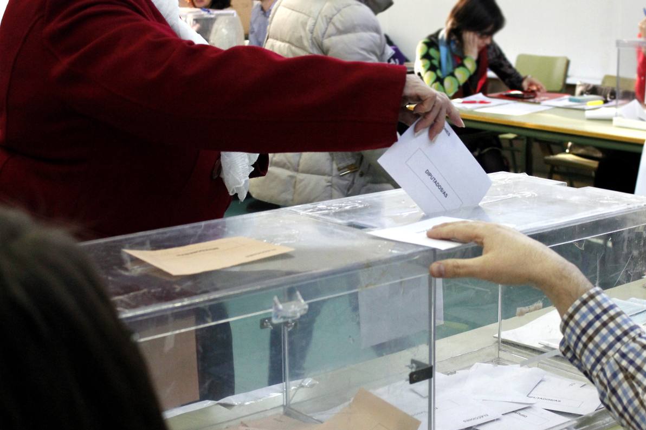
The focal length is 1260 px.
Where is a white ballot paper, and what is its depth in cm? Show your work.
Pixel: (437, 170)
Edges: (388, 148), (484, 195)
Apparent size = sqrt((484 - 388)^2 + (195 - 148)^2) = 107 px
Actual size ≈ 15.0 cm
Distance from the camera = focal length * actual size / apparent size = 1260 * 15.0 / 107 = 176.6 cm
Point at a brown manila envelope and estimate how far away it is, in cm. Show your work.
Pixel: (209, 254)
Edges: (127, 253), (291, 248)
Apparent size = sqrt((291 - 127)^2 + (253 - 248)^2) = 164 px
Actual size ≈ 21.3 cm
Distance from the camera = focal length * actual size / apparent size = 1260 * 21.3 / 164 = 163.6 cm
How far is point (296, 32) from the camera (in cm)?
255.9
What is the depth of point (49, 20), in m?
1.721
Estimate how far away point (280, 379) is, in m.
1.728
